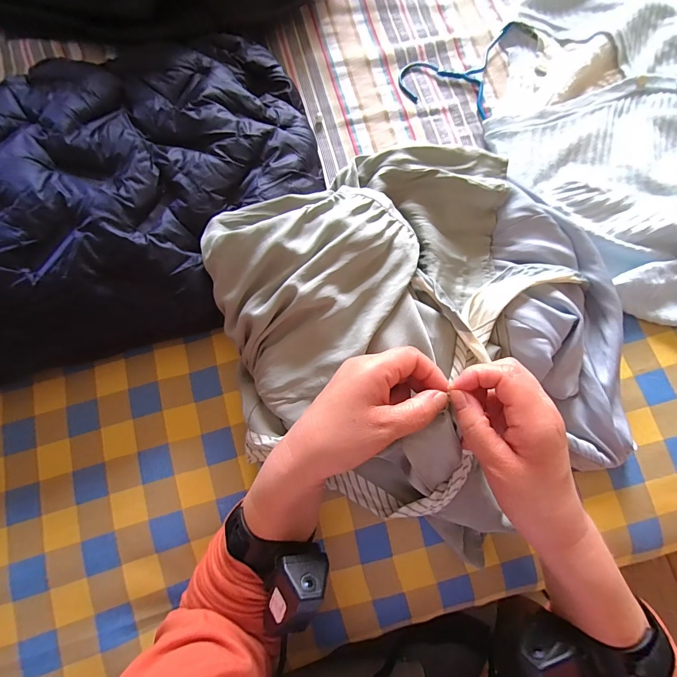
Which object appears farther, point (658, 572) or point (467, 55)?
point (658, 572)

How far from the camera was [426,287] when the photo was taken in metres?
0.325

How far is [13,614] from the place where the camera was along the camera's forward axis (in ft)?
0.994

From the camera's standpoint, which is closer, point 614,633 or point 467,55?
point 614,633

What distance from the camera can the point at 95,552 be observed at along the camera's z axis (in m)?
0.311

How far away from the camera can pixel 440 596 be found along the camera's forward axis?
31.7 cm

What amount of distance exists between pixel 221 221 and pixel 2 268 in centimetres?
17.5

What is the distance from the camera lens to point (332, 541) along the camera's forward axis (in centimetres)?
32.7

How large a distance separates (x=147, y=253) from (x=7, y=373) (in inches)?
8.19

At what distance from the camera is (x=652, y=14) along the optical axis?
414mm

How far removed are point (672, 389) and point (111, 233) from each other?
0.543 metres

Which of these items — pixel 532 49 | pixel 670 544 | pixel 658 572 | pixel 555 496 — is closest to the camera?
pixel 555 496

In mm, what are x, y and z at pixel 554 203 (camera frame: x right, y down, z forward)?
(227, -143, 358)

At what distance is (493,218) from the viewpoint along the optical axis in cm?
35.2

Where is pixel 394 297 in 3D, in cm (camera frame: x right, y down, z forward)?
(5.0, -3.7, 30.7)

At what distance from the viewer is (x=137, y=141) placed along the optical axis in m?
0.310

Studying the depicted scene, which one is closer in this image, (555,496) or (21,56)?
(555,496)

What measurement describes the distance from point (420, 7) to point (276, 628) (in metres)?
0.700

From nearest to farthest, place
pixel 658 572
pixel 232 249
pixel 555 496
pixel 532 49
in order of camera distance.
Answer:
pixel 555 496
pixel 232 249
pixel 532 49
pixel 658 572

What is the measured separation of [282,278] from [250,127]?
0.526ft

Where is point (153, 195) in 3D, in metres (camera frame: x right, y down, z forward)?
(-0.166, -0.128, 0.305)

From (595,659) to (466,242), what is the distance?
1.131ft

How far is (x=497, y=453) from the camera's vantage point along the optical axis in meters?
0.217
